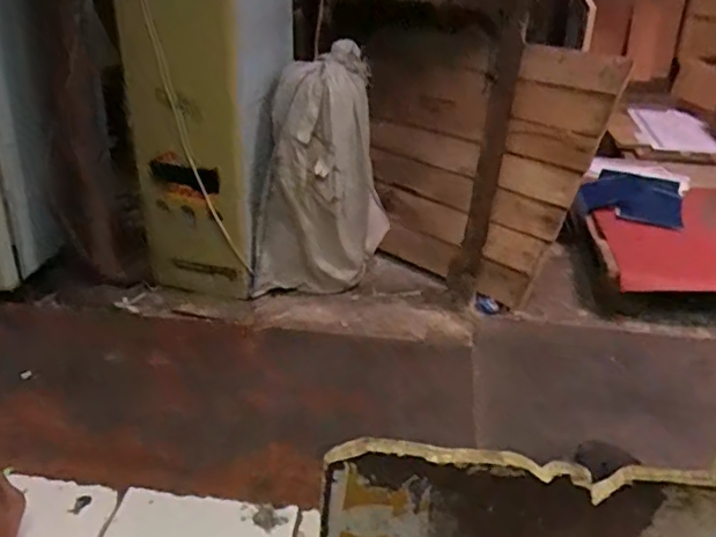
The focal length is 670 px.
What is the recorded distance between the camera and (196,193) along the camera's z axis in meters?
1.59

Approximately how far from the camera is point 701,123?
8.545ft

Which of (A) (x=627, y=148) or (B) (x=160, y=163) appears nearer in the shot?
(B) (x=160, y=163)

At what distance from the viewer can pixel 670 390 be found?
5.932ft

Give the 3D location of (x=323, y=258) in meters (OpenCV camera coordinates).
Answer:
(-0.087, -0.025, 1.688)

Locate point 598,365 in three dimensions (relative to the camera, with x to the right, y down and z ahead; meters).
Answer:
(0.671, 0.269, 1.870)

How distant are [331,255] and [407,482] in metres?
1.05

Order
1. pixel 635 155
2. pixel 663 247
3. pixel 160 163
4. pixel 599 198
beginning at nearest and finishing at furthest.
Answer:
pixel 160 163, pixel 663 247, pixel 599 198, pixel 635 155

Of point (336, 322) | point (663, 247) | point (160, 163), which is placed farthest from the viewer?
point (663, 247)

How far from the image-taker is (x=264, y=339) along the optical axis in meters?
1.67

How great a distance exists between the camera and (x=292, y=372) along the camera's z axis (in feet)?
5.50

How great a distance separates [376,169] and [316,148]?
316mm

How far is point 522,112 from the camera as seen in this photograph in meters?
1.50

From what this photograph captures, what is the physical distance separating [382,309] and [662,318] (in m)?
0.76

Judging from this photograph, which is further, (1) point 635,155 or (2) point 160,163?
(1) point 635,155

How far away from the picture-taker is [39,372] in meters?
1.53

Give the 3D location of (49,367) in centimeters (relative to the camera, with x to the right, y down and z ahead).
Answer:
(-70.5, 22.6, 153.2)

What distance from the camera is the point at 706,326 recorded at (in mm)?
1760

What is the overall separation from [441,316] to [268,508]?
2.327ft

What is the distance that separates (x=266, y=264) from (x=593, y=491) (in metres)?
1.18

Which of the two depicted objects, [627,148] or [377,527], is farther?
[627,148]

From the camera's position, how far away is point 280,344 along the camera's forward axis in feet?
5.48

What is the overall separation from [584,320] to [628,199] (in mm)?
462
